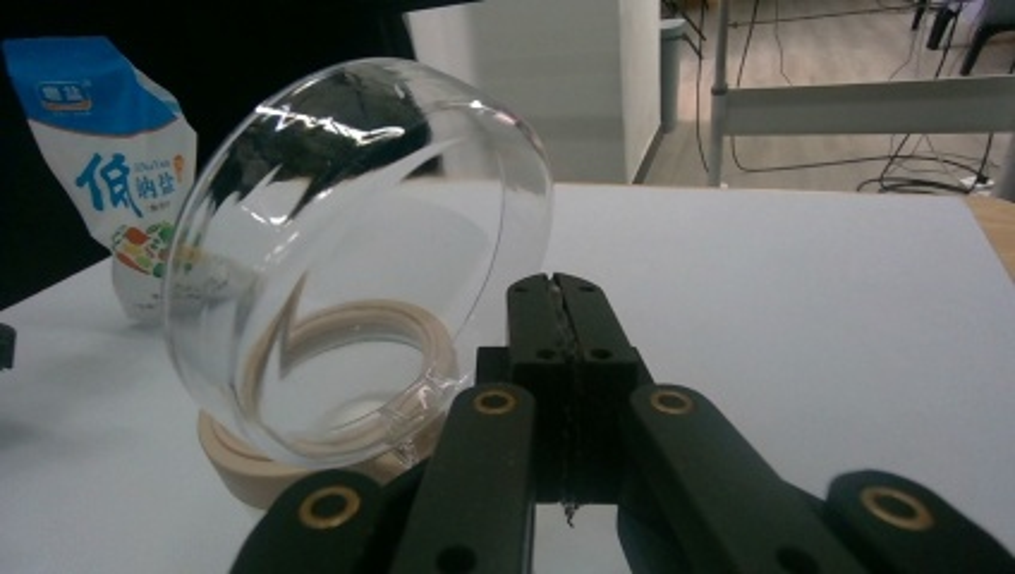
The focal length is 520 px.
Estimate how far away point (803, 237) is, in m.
0.356
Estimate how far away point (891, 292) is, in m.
0.294
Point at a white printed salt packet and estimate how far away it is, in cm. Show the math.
Location: (113, 135)
Opposite edges: (64, 191), (187, 126)
Span in pixels = √((187 - 64)² + (191 - 126)²) = 139 px
Real span ≈ 8.8 cm
Depth = focal length · real span / span in pixels = 520 · 8.8 / 139 = 32.9 cm
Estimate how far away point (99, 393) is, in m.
0.327
